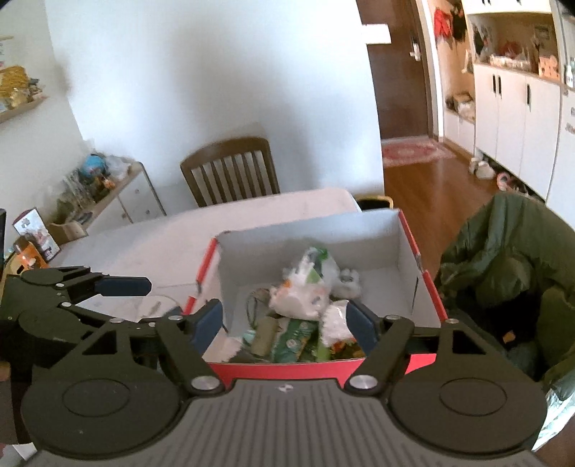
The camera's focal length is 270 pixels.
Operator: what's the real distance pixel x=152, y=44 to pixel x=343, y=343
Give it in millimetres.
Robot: 1246 mm.
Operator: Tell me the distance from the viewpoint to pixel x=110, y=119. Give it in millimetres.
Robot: 995 mm.
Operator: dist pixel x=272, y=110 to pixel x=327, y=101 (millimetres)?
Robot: 232 mm.
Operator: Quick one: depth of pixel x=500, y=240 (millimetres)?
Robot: 437 mm.
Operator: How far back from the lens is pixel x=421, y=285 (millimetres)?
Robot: 256 mm.
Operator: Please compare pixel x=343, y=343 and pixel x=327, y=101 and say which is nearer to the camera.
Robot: Pixel x=343, y=343.
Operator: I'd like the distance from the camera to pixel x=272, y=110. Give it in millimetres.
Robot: 1042 mm.
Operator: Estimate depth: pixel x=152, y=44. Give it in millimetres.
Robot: 795 mm.
